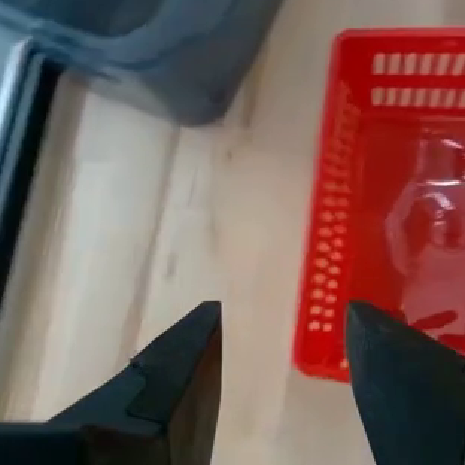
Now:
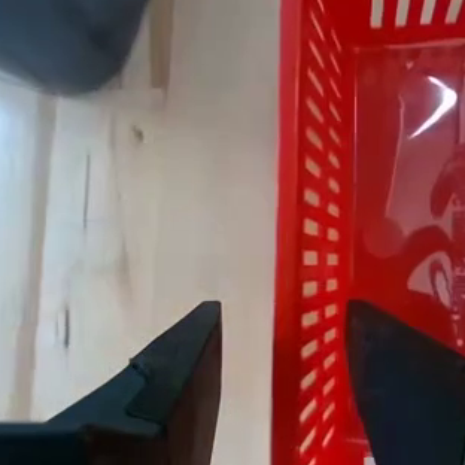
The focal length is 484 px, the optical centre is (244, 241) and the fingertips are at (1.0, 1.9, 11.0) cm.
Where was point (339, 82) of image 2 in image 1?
[354, 135]
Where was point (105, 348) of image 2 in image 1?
[195, 278]
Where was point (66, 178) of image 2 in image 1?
[181, 175]
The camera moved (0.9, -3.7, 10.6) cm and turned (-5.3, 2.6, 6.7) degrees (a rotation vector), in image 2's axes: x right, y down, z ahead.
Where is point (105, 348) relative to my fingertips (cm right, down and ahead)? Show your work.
In image 1: (195, 278)
Lens distortion: small
With the camera's turn undone = (195, 278) rotated by (5.3, -2.6, -6.7) degrees = (175, 240)
Shift in y = 240 − 348 = -108 px
Pixels from centre = 240 − 241 = -1 px
Depth = (focal length × move down − pixels from centre × move ahead) / shift = (484 × (-3.7) − (-1) × 10.6) / (-108) = (-1790.8 − (-10.6)) / (-108) = -1780.2 / (-108) = 16.5 cm
Right of the camera = (x − centre x) × depth / focal length = (105 − 244) × 16.5 / 484 = -4.7 cm
Down from the camera = (y − centre y) × depth / focal length = (348 − 241) × 16.5 / 484 = 3.6 cm
From the fingertips = (right, down, depth) − fingertips = (-4.7, 3.6, 16.5) − (1.0, 1.9, 11.0) = (-5.7, 1.7, 5.5) cm
Is that point where the fingertips would close? no
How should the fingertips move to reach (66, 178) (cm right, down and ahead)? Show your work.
In image 1: (181, 175)
Lens distortion: small
With the camera's turn undone = (181, 175) rotated by (5.3, -2.6, -6.7) degrees = (147, 137)
Shift in x = 147 − 66 = 81 px
Pixels from centre = 147 − 244 = -97 px
Depth = (focal length × move right − pixels from centre × move ahead) / shift = (484 × 0.9 − (-97) × 10.6) / 81 = (435.6 − (-1028.2)) / 81 = 1463.8 / 81 = 18.1 cm
Right of the camera = (x − centre x) × depth / focal length = (66 − 244) × 18.1 / 484 = -6.7 cm
Down from the camera = (y − centre y) × depth / focal length = (178 − 241) × 18.1 / 484 = -2.4 cm
From the fingertips = (right, down, depth) − fingertips = (-6.7, -2.4, 18.1) − (1.0, 1.9, 11.0) = (-7.7, -4.3, 7.1) cm
Is that point where the fingertips would close? no
